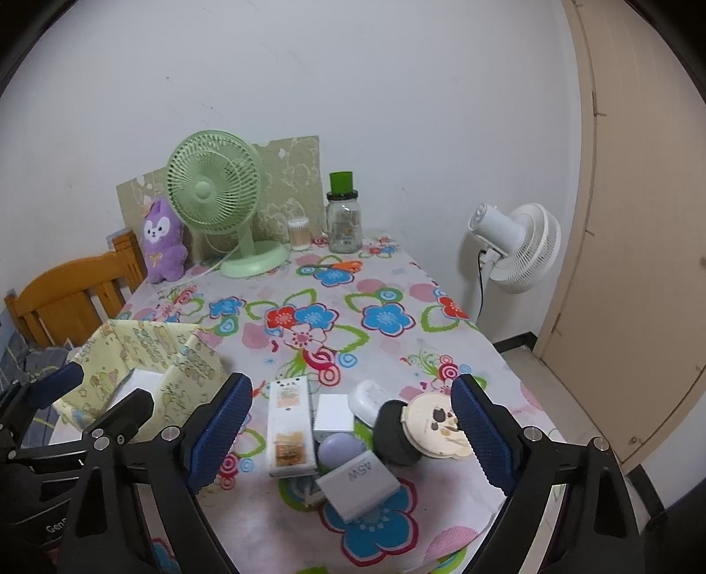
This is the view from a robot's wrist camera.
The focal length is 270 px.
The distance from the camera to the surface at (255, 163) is 41.8 centimetres.
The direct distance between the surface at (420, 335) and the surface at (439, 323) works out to 4.4 centimetres.
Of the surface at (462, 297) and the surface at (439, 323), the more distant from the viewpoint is the surface at (462, 297).
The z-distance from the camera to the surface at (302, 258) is 62.1 centimetres.
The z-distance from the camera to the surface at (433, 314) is 41.5 centimetres.
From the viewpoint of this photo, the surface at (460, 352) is 33.9 centimetres away.
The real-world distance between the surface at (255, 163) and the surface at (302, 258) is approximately 25.7 centimetres.
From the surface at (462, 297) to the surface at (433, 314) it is 63.1 centimetres.
